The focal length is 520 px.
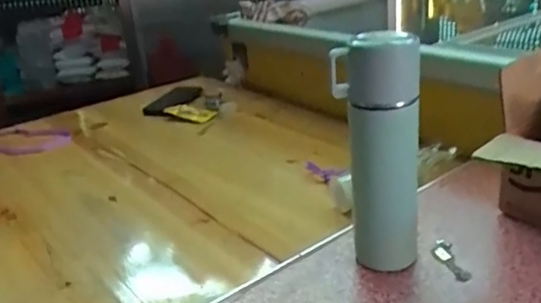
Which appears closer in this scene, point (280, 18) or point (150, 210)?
point (150, 210)

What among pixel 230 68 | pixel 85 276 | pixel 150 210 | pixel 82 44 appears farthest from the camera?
pixel 82 44

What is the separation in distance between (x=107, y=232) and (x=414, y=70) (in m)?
0.500

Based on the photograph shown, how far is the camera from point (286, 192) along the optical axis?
2.575 feet

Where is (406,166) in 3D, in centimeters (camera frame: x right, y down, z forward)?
(13.0, 1.4, 49.6)

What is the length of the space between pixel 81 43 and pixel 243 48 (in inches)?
57.07

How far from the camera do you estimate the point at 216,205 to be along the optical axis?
798 mm

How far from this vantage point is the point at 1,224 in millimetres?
801

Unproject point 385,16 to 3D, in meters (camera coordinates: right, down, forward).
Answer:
(0.391, -0.459, 1.767)

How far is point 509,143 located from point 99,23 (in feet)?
7.257

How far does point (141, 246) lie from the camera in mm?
693

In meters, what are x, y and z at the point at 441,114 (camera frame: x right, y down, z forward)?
(0.267, -0.058, 0.810)

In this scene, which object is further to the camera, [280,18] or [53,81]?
[53,81]

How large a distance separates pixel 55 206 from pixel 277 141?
46.2cm

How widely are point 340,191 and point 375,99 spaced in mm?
248

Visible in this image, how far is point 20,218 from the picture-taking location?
82.1 centimetres

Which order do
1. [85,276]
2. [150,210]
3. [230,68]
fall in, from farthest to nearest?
[230,68] > [150,210] > [85,276]

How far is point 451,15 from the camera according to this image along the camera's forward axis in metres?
1.940

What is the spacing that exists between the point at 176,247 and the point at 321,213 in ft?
0.663

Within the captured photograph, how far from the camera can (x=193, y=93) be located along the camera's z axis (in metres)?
1.220

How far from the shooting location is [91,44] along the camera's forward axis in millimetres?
2257

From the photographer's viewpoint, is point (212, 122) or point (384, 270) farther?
point (212, 122)

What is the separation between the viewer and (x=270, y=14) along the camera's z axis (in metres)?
1.186
